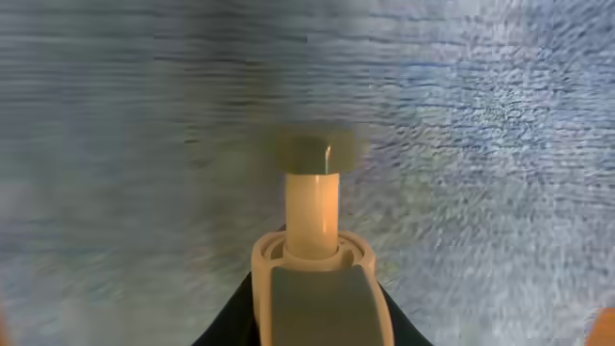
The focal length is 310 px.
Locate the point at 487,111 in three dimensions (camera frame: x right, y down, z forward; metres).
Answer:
(0.072, -0.025, 0.120)

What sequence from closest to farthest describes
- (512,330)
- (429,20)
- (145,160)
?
1. (429,20)
2. (145,160)
3. (512,330)

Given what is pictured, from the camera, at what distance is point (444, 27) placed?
0.111m

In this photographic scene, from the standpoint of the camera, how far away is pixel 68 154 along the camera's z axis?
13.2 centimetres

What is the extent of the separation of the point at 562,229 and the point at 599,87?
0.060m

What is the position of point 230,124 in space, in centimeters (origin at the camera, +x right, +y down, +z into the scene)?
(-2.9, -2.0, 12.6)

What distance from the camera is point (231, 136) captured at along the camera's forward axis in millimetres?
127

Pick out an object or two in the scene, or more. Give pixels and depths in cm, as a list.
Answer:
- pipette (312, 221): 8.4 cm

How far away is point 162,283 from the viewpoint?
15.2 centimetres

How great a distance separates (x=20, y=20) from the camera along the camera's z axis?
0.379 feet

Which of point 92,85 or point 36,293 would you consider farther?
point 36,293

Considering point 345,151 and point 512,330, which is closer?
point 345,151

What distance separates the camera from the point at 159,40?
116mm

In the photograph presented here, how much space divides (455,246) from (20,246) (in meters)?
0.205

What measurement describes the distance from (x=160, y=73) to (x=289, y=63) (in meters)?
0.050

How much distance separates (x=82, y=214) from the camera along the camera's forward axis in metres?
0.142

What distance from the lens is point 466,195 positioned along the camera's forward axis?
132 millimetres

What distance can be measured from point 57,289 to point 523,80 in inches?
9.10
